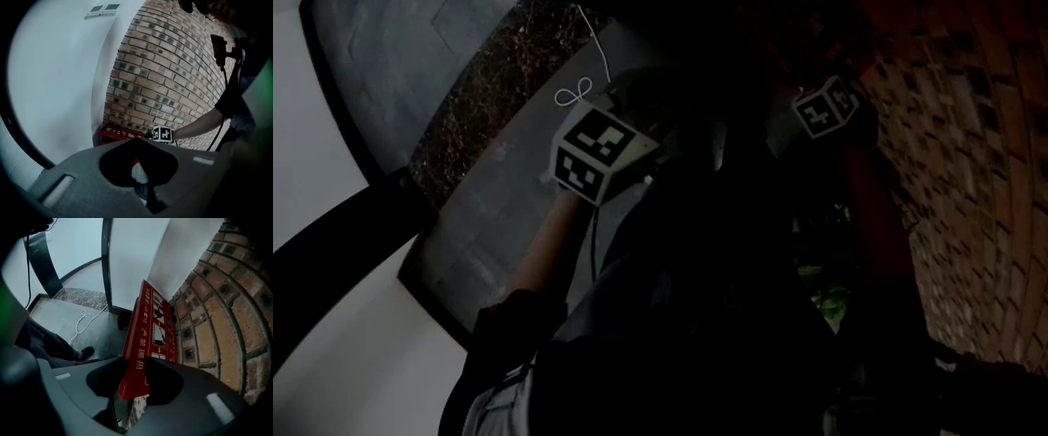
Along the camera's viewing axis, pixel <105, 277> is 0.462 metres out.
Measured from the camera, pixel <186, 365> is 0.159 metres away.
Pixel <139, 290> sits 0.556 metres from the camera.
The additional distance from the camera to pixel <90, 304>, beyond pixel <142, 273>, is 0.497 metres.
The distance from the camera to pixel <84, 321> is 0.769 metres.
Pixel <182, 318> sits 0.238 metres from the camera.
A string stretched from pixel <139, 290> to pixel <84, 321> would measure 0.820 metres.
